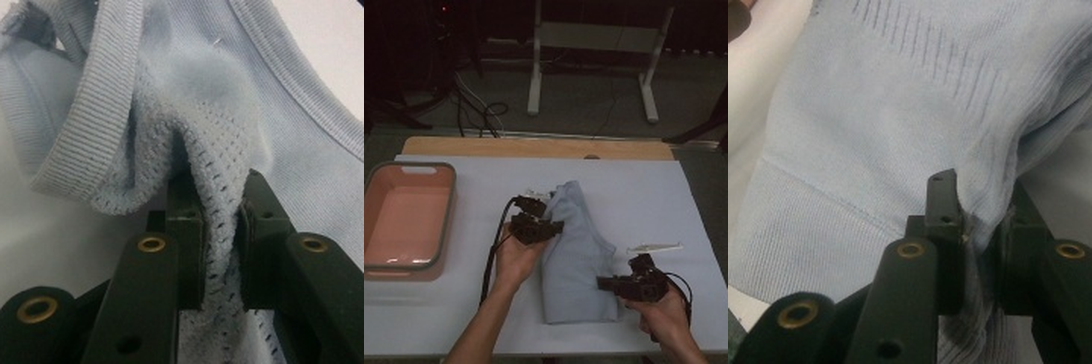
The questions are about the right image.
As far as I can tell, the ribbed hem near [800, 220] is 126 mm from the camera.
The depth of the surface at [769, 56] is 287 mm.
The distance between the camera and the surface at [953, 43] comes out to 104 mm.
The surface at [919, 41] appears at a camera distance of 114 mm.
